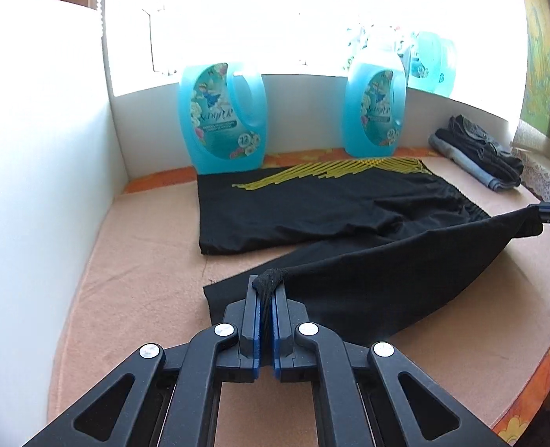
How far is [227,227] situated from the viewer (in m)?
0.301

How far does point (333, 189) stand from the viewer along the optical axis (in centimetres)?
38.7

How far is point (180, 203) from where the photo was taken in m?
0.369

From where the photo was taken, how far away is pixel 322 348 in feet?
0.228

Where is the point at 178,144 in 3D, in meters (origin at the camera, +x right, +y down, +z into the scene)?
(-0.204, -0.168, 0.464)

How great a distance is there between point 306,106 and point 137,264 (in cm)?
44.9

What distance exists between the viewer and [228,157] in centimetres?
43.2

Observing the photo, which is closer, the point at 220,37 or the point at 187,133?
the point at 187,133

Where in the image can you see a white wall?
(34, 193)

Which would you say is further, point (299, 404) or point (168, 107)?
point (168, 107)

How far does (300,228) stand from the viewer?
0.285 m

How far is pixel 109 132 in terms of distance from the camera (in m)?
0.370

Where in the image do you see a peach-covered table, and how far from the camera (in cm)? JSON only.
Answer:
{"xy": [144, 273], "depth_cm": 25.1}

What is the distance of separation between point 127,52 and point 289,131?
0.449 meters

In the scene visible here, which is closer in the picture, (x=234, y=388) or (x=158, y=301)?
(x=234, y=388)

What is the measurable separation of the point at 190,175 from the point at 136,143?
14.7 cm

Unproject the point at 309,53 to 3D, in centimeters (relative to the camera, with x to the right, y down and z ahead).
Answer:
(19.4, -90.9, 105.5)

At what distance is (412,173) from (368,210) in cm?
22.7

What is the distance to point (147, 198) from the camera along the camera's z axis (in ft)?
1.279
